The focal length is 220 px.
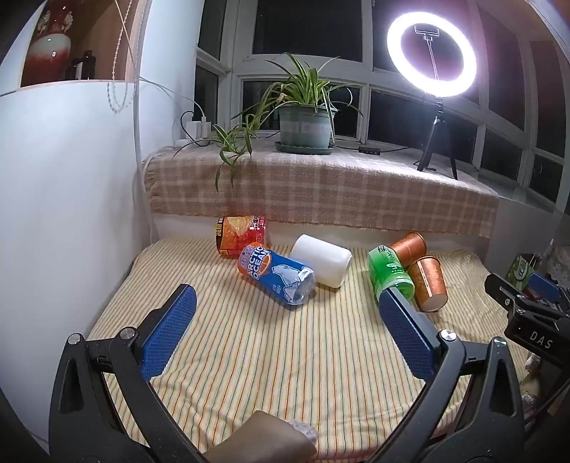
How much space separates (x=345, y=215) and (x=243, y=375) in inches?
14.50

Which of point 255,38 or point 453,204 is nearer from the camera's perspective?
point 453,204

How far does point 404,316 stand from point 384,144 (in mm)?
1259

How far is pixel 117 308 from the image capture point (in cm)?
28.6

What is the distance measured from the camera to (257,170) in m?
0.434

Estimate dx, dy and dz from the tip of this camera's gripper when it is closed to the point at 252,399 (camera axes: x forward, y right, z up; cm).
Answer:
(6.6, -3.9, -16.9)

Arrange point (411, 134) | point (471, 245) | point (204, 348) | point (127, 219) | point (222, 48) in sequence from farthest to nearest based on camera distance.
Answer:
1. point (411, 134)
2. point (222, 48)
3. point (471, 245)
4. point (127, 219)
5. point (204, 348)

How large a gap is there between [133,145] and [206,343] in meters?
0.463

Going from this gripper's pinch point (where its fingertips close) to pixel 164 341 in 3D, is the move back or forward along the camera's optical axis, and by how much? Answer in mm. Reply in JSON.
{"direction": "back", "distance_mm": 62}

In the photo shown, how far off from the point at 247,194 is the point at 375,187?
10.67 inches

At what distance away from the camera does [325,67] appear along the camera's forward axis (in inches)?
37.73

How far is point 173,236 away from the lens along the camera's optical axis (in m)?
0.515

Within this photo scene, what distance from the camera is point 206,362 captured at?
237mm

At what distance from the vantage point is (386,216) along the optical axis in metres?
0.459

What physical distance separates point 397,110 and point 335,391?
1338mm

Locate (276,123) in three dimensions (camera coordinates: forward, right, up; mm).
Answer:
(1136, -52, 573)

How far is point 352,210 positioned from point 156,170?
460 millimetres

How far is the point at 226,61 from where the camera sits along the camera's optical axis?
0.896m

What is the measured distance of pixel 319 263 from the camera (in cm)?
36.6

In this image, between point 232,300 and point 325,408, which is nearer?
point 325,408

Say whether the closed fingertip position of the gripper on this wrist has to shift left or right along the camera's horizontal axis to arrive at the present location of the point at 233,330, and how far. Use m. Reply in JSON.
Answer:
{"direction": "left", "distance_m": 0.077}

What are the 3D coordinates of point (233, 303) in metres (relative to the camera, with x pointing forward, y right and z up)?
(0.342, -0.086, -0.129)

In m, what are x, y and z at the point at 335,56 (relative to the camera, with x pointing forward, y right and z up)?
(0.938, 0.280, 0.947)

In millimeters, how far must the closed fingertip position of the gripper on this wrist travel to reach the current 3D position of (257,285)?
273

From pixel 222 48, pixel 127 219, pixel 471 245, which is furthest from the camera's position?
pixel 222 48

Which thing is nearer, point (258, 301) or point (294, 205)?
point (258, 301)

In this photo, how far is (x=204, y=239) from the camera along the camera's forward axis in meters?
0.512
